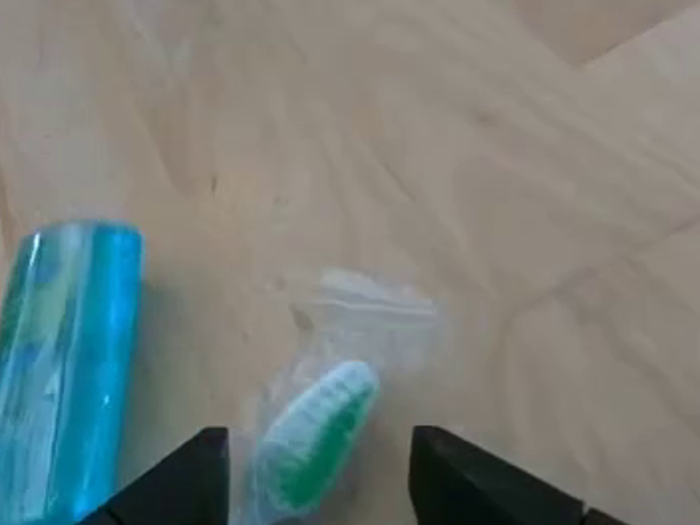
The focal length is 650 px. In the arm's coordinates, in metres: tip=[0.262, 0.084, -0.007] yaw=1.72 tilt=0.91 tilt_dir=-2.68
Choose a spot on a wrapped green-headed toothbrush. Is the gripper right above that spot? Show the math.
Wrapped green-headed toothbrush: at (313, 438)
Where the gripper would land: (321, 452)
Offset right in the picture ≈ -0.001 m
Offset up in the picture ≈ 0.002 m
Picture right, in the arm's axes = (cos(yaw), sin(yaw)) = (cos(1.72), sin(1.72)) = (-0.149, 0.989)
Picture up, in the arm's axes = (-sin(yaw), cos(yaw)) = (-0.989, -0.149)
Move = offset right × picture right + offset up × picture up = -0.001 × (-0.149, 0.989) + 0.002 × (-0.989, -0.149) = (-0.002, -0.001) m
Target = tip + move = (0.262, 0.084) + (-0.002, -0.001) = (0.260, 0.083) m
Length of the move = √((-0.002)² + (-0.001)²) = 0.002 m
Lined up (within 0.02 m)? 0.002 < 0.02, so yes
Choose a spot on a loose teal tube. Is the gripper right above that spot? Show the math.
Loose teal tube: at (50, 386)
Where the gripper would land: (321, 452)
Offset right in the picture ≈ -0.046 m
Offset up in the picture ≈ 0.014 m
Picture right, in the arm's axes = (cos(yaw), sin(yaw)) = (cos(1.72), sin(1.72)) = (-0.149, 0.989)
Picture up, in the arm's axes = (-sin(yaw), cos(yaw)) = (-0.989, -0.149)
Move = offset right × picture right + offset up × picture up = -0.046 × (-0.149, 0.989) + 0.014 × (-0.989, -0.149) = (-0.007, -0.048) m
Target = tip + move = (0.262, 0.084) + (-0.007, -0.048) = (0.255, 0.036) m
Length of the move = √((-0.007)² + (-0.048)²) = 0.049 m
Lined up (within 0.02 m)? 0.049 ≥ 0.02, so no
